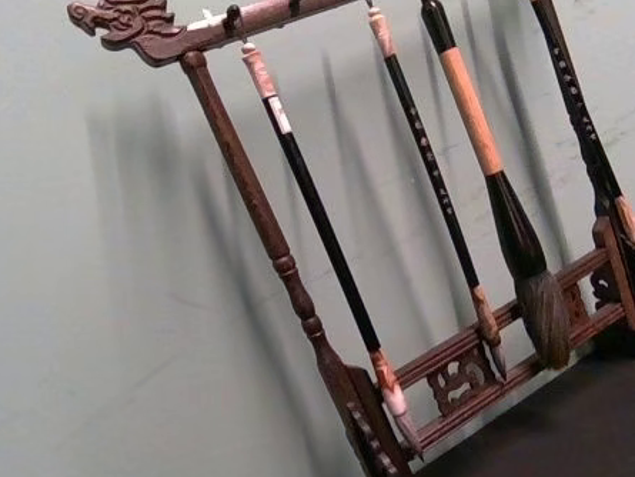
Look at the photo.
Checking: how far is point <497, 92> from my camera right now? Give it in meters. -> 0.386m
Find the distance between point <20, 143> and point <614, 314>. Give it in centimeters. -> 37.3cm
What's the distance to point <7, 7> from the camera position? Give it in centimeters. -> 31.5cm
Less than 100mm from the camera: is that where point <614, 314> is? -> no
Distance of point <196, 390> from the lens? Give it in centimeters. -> 37.2cm
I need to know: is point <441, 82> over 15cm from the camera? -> yes
